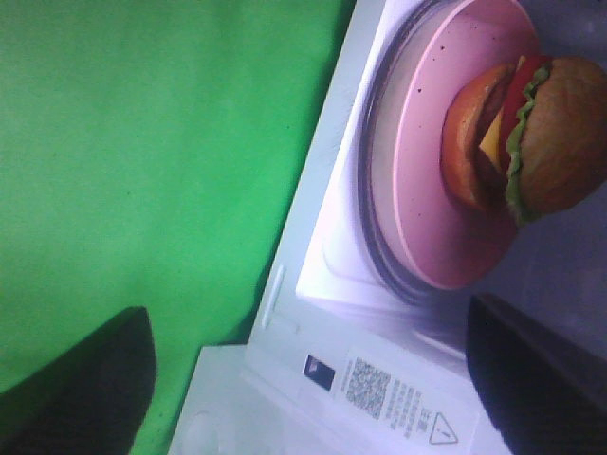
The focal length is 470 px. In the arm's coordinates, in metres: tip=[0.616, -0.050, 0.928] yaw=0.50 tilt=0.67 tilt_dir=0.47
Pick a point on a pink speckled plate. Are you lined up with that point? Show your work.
Pink speckled plate: at (448, 244)
Where the gripper would land if it went straight down: (88, 183)
Error right in the picture ~ 0.220 m
Error up in the picture ~ -0.072 m
Picture right, in the arm's axes = (cos(yaw), sin(yaw)) = (cos(0.50), sin(0.50)) = (0.878, 0.479)
Picture up, in the arm's axes = (-sin(yaw), cos(yaw)) = (-0.479, 0.878)
Move = error right * picture right + error up * picture up = 0.220 * (0.878, 0.479) + (-0.072) * (-0.479, 0.878) = (0.228, 0.042) m
Goal = tip + move = (0.616, -0.050) + (0.228, 0.042) = (0.844, -0.008) m
Distance to move = sqrt(0.228**2 + 0.042**2) = 0.232 m
Lined up (within 0.02 m)? 0.232 >= 0.02, so no
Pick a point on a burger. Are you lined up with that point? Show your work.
Burger: at (524, 146)
Where the gripper would land if it went straight down: (88, 183)
Error right in the picture ~ 0.219 m
Error up in the picture ~ 0.009 m
Picture right, in the arm's axes = (cos(yaw), sin(yaw)) = (cos(0.50), sin(0.50)) = (0.878, 0.479)
Picture up, in the arm's axes = (-sin(yaw), cos(yaw)) = (-0.479, 0.878)
Move = error right * picture right + error up * picture up = 0.219 * (0.878, 0.479) + 0.009 * (-0.479, 0.878) = (0.188, 0.113) m
Goal = tip + move = (0.616, -0.050) + (0.188, 0.113) = (0.804, 0.063) m
Distance to move = sqrt(0.188**2 + 0.113**2) = 0.219 m
Lined up (within 0.02 m)? 0.219 >= 0.02, so no
